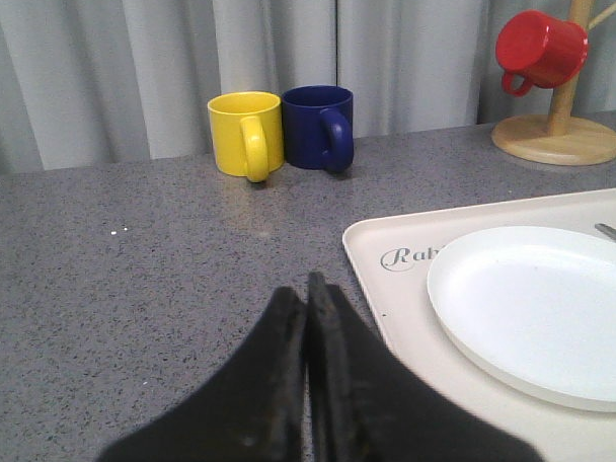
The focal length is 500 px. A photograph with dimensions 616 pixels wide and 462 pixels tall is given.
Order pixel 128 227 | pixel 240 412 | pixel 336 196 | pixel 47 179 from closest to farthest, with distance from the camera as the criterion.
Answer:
pixel 240 412 → pixel 128 227 → pixel 336 196 → pixel 47 179

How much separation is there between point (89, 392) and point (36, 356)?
0.062 metres

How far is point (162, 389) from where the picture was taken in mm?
331

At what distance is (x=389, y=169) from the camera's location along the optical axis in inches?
23.59

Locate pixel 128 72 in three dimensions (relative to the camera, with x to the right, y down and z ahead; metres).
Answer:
(-0.226, -0.199, 0.617)

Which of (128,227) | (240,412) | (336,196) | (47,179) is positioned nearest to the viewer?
(240,412)

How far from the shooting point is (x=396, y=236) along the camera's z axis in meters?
0.469

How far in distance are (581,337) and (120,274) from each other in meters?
0.366

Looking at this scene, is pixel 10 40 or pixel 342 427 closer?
pixel 342 427

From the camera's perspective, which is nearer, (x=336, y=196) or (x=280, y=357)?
(x=280, y=357)

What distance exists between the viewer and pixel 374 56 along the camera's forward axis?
25.10 inches

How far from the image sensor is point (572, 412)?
0.986 ft

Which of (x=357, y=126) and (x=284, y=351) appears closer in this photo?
(x=284, y=351)

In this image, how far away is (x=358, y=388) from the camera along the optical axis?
75 millimetres

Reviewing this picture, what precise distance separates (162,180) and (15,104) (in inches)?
8.54

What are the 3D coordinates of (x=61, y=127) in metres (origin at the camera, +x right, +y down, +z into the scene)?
(-0.311, -0.131, 0.623)

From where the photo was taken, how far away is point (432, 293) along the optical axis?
372 mm

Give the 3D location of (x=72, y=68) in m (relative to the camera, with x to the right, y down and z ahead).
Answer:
(-0.285, -0.197, 0.594)

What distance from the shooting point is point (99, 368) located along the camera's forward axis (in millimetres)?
350

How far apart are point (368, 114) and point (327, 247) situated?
285 mm

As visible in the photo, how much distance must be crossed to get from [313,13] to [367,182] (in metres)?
0.218

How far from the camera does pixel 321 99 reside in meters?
0.634

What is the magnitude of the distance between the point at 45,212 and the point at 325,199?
0.310 metres
